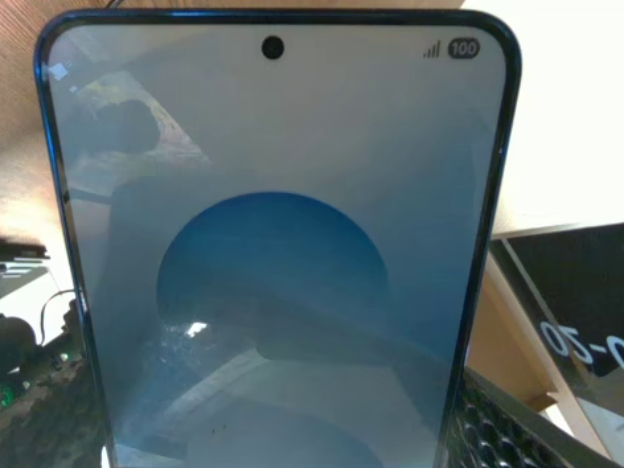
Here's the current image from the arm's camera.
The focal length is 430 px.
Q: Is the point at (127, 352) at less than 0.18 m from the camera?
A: yes
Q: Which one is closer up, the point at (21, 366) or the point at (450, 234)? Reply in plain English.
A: Pretty sure it's the point at (450, 234).
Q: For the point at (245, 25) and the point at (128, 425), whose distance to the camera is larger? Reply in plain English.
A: The point at (128, 425), by depth.
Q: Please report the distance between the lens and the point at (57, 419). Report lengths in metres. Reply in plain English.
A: Maybe 0.071 m.
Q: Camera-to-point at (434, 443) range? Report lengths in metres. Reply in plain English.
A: Roughly 0.094 m.
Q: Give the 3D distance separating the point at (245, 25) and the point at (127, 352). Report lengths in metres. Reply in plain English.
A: Best guess: 0.064 m.
